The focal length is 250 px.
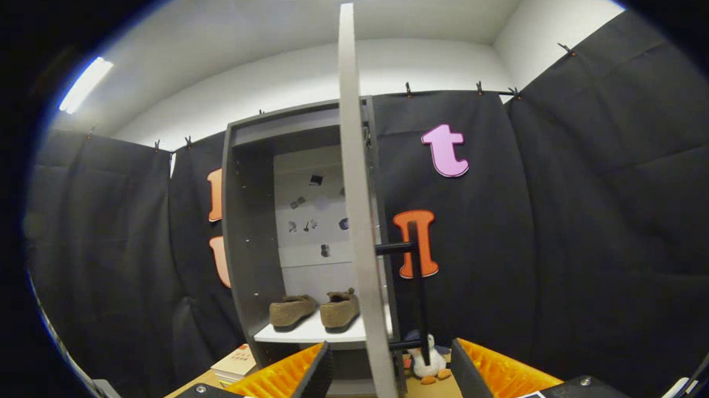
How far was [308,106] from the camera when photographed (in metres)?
0.618

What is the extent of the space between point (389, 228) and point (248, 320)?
63.2 cm

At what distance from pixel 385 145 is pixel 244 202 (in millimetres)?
625

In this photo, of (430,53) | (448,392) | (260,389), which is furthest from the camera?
(430,53)

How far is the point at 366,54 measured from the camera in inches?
56.87

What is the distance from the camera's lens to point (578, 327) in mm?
530

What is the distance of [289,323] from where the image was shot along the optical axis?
52.6 centimetres

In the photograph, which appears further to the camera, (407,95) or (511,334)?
(407,95)

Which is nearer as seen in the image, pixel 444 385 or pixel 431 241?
pixel 444 385

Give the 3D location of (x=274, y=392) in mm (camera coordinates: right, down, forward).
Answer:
(-41, 93, 76)

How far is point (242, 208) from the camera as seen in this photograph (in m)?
0.616

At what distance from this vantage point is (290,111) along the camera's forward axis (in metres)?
0.617

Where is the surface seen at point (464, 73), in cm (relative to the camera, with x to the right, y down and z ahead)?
(65.0, -96.9, 134.6)

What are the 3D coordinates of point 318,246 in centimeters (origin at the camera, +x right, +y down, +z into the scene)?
(-11.5, 16.9, 78.5)

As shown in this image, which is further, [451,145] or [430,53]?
[430,53]

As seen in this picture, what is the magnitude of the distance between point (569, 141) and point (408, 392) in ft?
3.740

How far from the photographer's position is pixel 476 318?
32.08 inches

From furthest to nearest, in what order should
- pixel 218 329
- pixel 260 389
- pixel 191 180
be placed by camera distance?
1. pixel 191 180
2. pixel 218 329
3. pixel 260 389

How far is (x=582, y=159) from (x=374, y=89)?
112.1 centimetres

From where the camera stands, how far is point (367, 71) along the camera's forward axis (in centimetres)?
139.1

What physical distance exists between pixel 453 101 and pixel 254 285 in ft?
3.713

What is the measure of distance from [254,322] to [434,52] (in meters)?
1.929

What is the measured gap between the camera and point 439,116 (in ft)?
3.347
